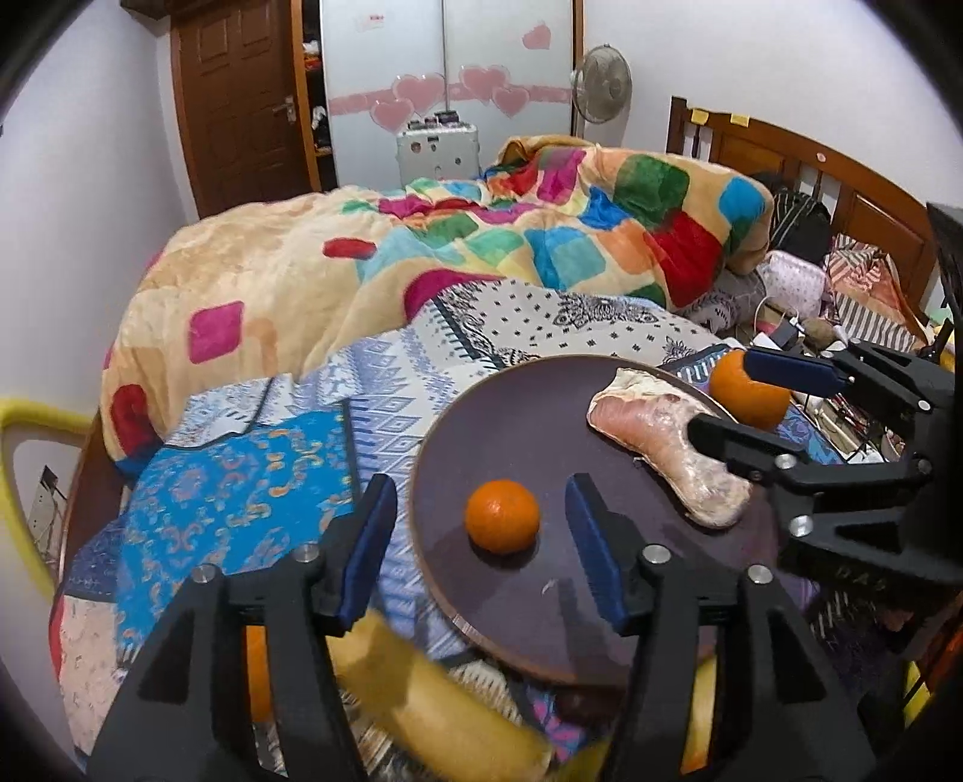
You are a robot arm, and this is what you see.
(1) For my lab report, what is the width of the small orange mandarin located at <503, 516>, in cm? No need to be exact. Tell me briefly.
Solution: Around 3 centimeters across.
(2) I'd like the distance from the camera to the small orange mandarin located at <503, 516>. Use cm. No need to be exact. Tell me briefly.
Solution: 15 centimeters from the camera.
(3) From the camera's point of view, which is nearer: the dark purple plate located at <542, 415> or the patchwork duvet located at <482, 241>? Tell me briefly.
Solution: The dark purple plate is closer to the camera.
